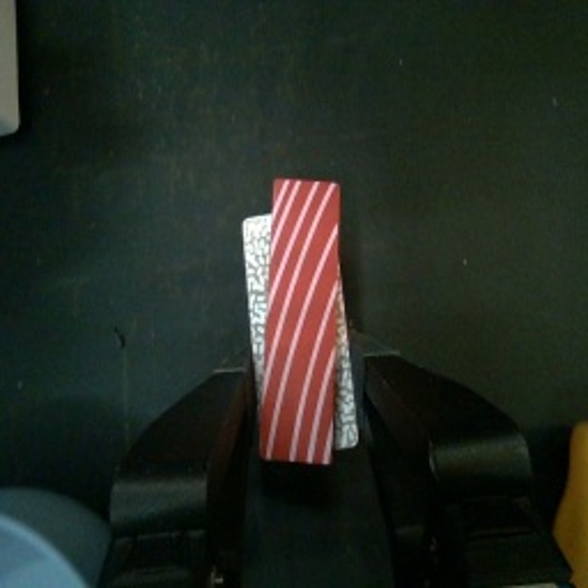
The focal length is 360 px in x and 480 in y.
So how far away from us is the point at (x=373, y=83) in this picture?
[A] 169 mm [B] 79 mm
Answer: [A] 169 mm
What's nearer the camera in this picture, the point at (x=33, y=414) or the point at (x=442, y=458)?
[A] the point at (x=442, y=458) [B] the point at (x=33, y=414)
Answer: [A] the point at (x=442, y=458)
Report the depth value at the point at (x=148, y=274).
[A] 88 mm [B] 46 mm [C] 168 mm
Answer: [C] 168 mm
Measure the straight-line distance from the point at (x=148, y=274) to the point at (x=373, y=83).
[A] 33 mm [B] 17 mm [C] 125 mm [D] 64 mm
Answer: [C] 125 mm
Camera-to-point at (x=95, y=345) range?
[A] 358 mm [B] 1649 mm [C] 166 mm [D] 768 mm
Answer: [C] 166 mm
